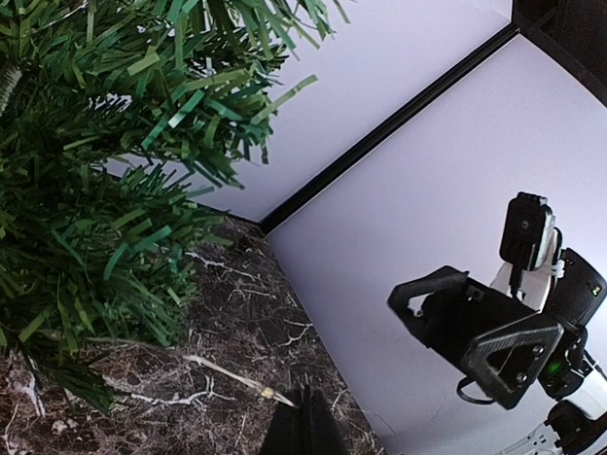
I'd like the distance from the camera to the spot at pixel <374, 135>. (in centimetres)
84.7

Can you tell how far the spot at pixel <177, 127> is from the camera? (in centimetres)
7.3

Do you think the spot at pixel <271, 287> or the spot at pixel <529, 204> is closer to the camera?
spot at pixel <529, 204>

Is the spot at pixel <161, 98> farther from the camera than the spot at pixel <259, 190>, or is it the other way around?
spot at pixel <259, 190>

Guess how far the spot at pixel <123, 86> is from the lens. (in centimetres)
7.0

Q: distance between the spot at pixel <177, 127> and the spot at pixel <529, 204>? (in centimetres)
22.9

Estimate, in the real 3D scene, the distance from the spot at pixel <161, 98> to the spot at pixel <271, 287>. (in centimetres)
67.9

